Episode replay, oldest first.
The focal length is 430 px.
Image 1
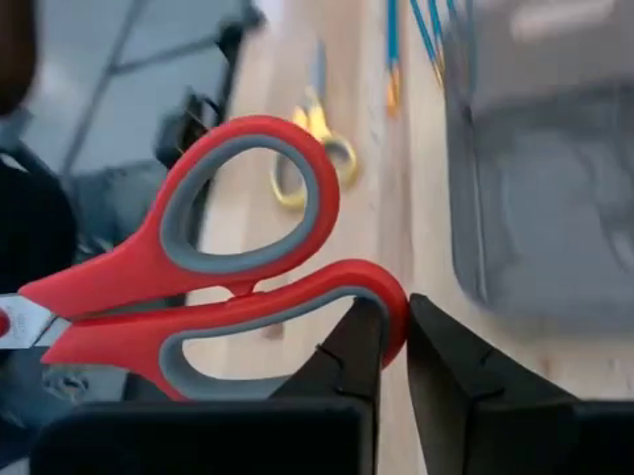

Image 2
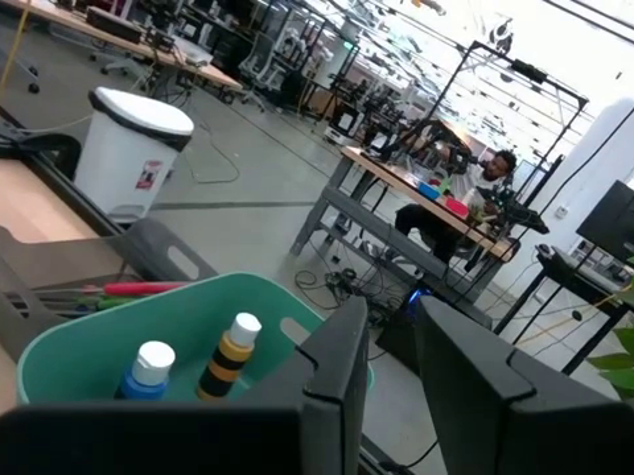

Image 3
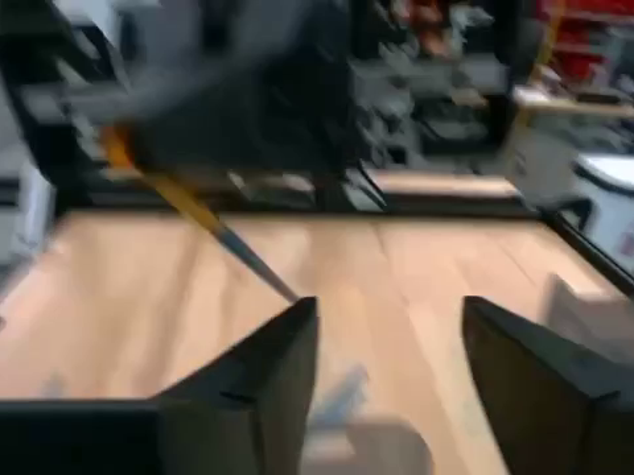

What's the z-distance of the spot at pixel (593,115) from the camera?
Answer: about 221.5 cm
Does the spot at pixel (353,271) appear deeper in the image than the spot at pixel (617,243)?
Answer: no
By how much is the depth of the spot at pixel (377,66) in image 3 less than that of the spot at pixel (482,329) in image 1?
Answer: 10.7 cm
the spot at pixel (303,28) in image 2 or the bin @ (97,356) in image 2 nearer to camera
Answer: the bin @ (97,356) in image 2
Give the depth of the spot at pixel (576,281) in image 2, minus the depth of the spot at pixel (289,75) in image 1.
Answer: 189.5 cm
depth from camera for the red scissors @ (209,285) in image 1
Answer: about 11.4 cm
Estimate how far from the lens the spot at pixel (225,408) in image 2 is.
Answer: about 3.5 cm
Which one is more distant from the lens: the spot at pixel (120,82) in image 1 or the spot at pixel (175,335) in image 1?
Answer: the spot at pixel (120,82) in image 1
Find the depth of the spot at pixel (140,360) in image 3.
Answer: about 38.5 cm
